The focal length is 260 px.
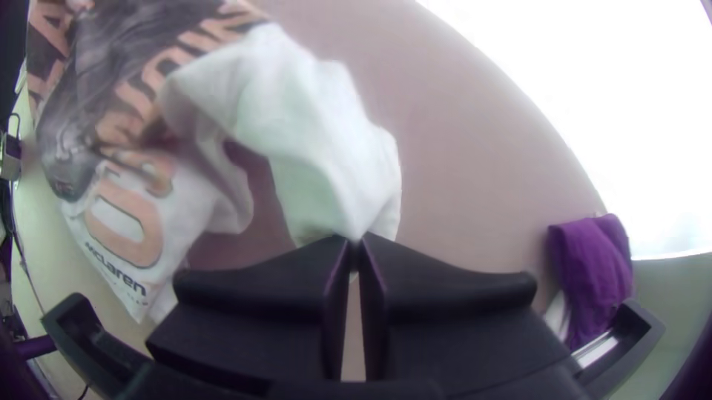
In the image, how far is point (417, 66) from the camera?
0.806 ft

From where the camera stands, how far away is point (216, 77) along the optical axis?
115 mm

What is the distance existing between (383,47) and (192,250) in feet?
0.864

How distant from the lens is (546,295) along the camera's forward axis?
0.685 ft

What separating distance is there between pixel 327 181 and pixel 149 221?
0.113 metres

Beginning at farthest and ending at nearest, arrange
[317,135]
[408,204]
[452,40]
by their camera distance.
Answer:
1. [452,40]
2. [408,204]
3. [317,135]

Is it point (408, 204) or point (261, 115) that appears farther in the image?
point (408, 204)

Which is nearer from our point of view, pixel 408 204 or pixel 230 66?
pixel 230 66

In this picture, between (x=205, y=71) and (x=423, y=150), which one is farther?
(x=423, y=150)

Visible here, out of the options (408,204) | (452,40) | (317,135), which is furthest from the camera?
(452,40)

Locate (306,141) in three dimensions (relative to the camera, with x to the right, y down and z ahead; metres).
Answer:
(-0.020, -0.011, 0.102)

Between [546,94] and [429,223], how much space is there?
0.266 metres

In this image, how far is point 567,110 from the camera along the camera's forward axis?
28.3 cm

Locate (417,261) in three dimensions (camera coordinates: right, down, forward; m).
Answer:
(0.016, 0.024, 0.062)

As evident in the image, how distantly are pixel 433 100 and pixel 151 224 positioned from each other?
0.254 metres

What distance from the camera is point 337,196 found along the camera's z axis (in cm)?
9.5

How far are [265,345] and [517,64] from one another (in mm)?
382

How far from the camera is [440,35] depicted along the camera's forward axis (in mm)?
264

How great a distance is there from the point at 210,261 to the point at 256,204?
0.205 ft

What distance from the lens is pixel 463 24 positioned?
278 mm

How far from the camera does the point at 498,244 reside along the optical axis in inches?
8.43

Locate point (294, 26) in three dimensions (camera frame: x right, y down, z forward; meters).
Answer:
(-0.067, -0.154, 0.237)

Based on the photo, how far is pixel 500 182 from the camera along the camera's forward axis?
0.752 ft
